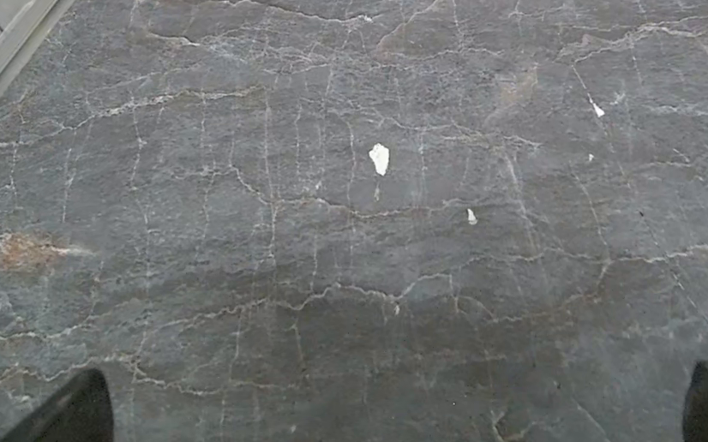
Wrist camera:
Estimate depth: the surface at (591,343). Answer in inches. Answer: 6.0 in.
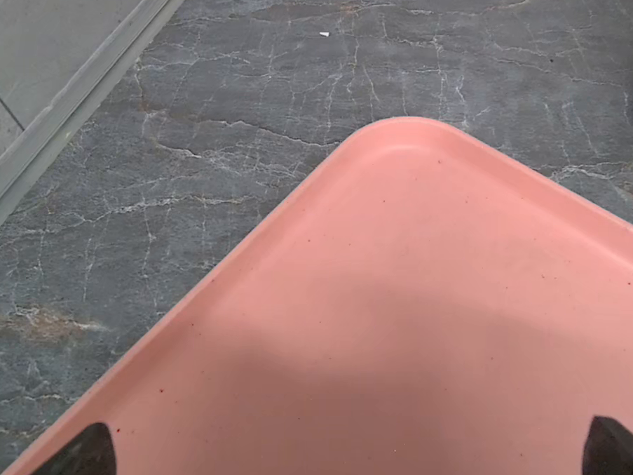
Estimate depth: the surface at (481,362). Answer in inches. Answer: 6.3 in.
